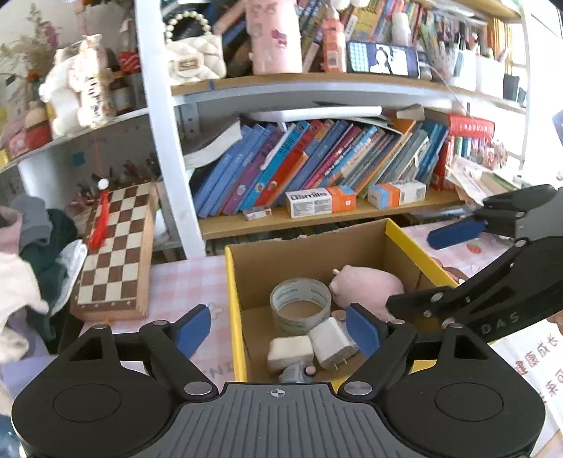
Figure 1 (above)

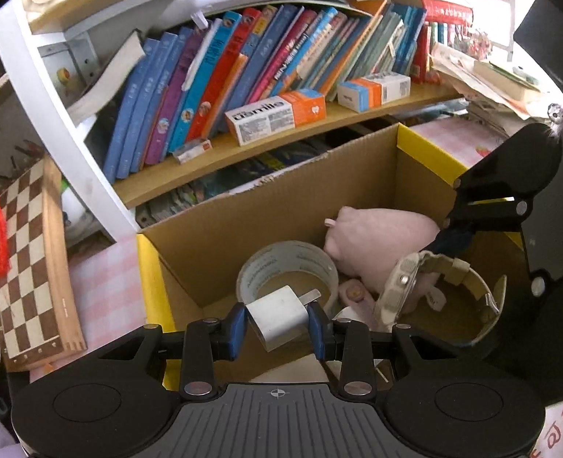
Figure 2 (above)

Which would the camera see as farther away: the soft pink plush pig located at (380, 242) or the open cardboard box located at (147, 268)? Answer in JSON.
{"result": "soft pink plush pig"}
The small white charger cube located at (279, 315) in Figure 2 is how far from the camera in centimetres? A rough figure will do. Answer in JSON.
{"result_cm": 14}
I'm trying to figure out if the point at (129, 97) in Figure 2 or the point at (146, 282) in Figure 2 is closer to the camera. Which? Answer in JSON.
{"result": "point at (146, 282) in Figure 2"}
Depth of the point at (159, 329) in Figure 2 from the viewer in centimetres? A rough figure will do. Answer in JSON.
{"result_cm": 9}
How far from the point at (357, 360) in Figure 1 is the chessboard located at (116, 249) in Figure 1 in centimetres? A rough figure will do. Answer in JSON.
{"result_cm": 42}
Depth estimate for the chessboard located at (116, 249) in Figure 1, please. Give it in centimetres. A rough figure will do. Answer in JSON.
{"result_cm": 41}
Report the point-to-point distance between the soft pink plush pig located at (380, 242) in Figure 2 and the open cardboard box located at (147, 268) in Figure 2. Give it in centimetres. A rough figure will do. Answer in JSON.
{"result_cm": 17}
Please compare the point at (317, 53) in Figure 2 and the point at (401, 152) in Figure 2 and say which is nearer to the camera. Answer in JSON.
{"result": "point at (401, 152) in Figure 2"}
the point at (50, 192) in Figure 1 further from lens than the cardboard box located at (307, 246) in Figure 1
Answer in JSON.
{"result": true}
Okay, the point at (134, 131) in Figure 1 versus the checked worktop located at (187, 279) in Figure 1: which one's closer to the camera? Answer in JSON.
{"result": "checked worktop located at (187, 279) in Figure 1"}
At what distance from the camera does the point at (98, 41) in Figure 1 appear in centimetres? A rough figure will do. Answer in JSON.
{"result_cm": 32}
